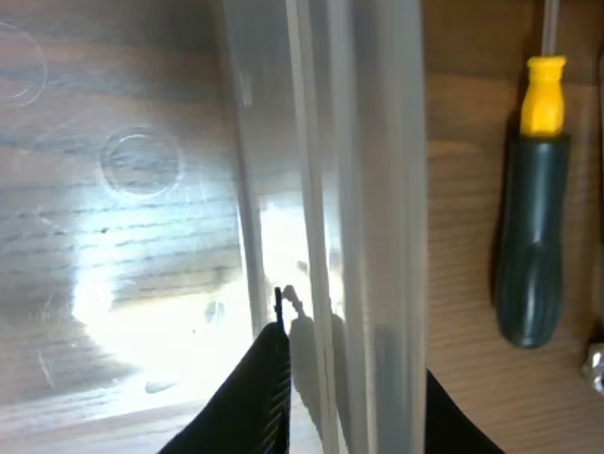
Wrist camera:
1. fingertips—the screwdriver at (x=527, y=283) distance? A rough figure will do. Spell it out.
nine centimetres
